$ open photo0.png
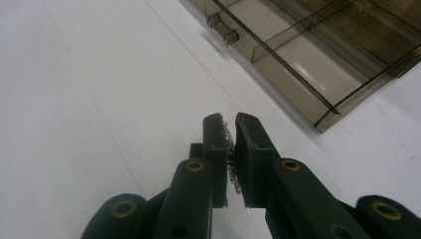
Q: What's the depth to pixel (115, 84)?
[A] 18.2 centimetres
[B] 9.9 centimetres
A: [A] 18.2 centimetres
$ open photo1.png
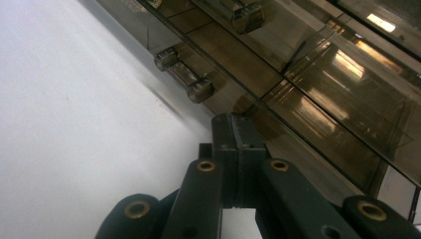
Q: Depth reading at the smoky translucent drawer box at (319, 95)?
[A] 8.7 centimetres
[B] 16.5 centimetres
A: [A] 8.7 centimetres
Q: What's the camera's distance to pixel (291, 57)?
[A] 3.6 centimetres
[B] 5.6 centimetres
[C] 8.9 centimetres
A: [C] 8.9 centimetres
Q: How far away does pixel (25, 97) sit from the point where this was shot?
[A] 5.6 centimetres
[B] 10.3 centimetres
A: [B] 10.3 centimetres
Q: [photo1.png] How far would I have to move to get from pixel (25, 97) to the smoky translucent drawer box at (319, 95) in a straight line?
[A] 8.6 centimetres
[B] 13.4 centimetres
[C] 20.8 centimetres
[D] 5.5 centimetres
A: [B] 13.4 centimetres
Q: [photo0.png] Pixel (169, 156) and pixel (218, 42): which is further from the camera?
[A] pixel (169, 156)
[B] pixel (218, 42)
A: [B] pixel (218, 42)
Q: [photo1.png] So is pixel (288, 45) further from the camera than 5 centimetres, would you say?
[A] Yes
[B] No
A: [A] Yes
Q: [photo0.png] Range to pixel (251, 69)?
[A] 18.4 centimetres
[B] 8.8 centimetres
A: [A] 18.4 centimetres
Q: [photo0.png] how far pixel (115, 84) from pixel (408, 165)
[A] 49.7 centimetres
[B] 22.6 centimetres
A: [B] 22.6 centimetres
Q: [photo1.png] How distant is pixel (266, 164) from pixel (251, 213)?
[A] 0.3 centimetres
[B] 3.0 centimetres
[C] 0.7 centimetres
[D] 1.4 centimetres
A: [B] 3.0 centimetres
